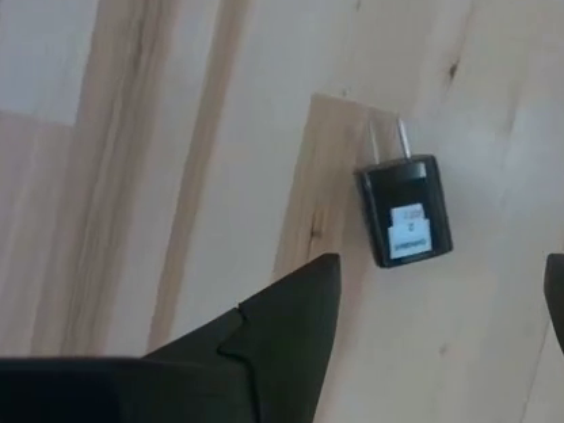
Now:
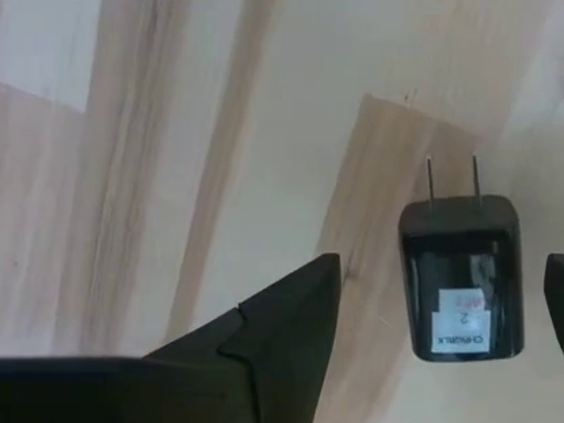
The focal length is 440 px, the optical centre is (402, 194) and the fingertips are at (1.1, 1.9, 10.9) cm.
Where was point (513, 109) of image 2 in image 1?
[418, 94]
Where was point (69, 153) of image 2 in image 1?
[58, 164]
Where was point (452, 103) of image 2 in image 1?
[376, 95]
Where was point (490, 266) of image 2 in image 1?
[423, 186]
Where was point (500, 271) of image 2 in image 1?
[431, 189]
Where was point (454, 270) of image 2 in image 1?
[400, 193]
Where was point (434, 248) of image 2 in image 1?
[383, 179]
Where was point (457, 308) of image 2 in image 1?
[405, 220]
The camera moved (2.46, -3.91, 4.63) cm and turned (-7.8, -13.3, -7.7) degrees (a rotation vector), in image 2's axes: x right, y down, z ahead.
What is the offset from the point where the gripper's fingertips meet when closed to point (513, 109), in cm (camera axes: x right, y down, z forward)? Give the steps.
Match in image 1: (418, 94)
Lens distortion: small
Without the rotation = (418, 94) rotated by (7.8, 13.3, 7.7) degrees = (545, 33)
Parallax in y = 33 − 109 = -76 px
Pixels from centre = 33 − 194 = -161 px
Depth = (focal length × move down − pixels from centre × move ahead) ÷ parallax = (440 × (-3.91) − (-161) × 4.63) ÷ (-76) = (-1720.4 − (-745.43)) ÷ (-76) = -974.97 ÷ (-76) = 12.8 cm
Right of the camera = (x − centre x) × depth ÷ focal length = (513 − 402) × 12.8 ÷ 440 = 3.2 cm
Down from the camera = (y − centre y) × depth ÷ focal length = (109 − 194) × 12.8 ÷ 440 = -2.5 cm
Offset = (right, down, depth) − fingertips = (3.2, -2.5, 12.8) − (1.1, 1.9, 10.9) = (2.1, -4.4, 1.9) cm
If I closed now, would that point be between the fingertips? no
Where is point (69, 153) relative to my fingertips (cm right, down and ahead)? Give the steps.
Match in image 1: (58, 164)
Lens distortion: small
Without the rotation = (58, 164) rotated by (7.8, 13.3, 7.7) degrees = (203, 76)
Parallax in x = 203 − 69 = 134 px
Pixels from centre = 203 − 402 = -199 px
Depth = (focal length × move right − pixels from centre × move ahead) ÷ parallax = (440 × 2.46 − (-199) × 4.63) ÷ 134 = (1082.4 − (-921.37)) ÷ 134 = 2003.77 ÷ 134 = 15.0 cm
Right of the camera = (x − centre x) × depth ÷ focal length = (69 − 402) × 15.0 ÷ 440 = -11.4 cm
Down from the camera = (y − centre y) × depth ÷ focal length = (153 − 194) × 15.0 ÷ 440 = -1.4 cm
Offset = (right, down, depth) − fingertips = (-11.4, -1.4, 15.0) − (1.1, 1.9, 10.9) = (-12.5, -3.3, 4.1) cm
If I closed now, would that point be between the fingertips? no
